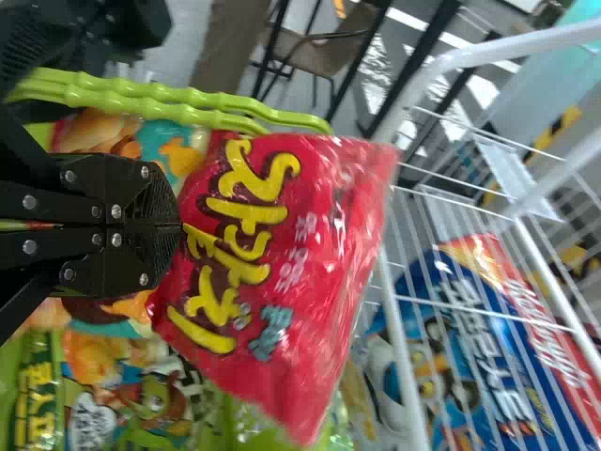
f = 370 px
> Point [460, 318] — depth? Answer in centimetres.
44.2 centimetres.
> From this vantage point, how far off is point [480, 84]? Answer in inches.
164.1 inches.
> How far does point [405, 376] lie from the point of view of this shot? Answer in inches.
11.4 inches.
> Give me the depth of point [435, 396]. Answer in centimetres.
42.6 centimetres.
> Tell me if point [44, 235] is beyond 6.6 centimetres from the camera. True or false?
True.
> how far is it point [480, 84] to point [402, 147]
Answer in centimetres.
236.0 centimetres.
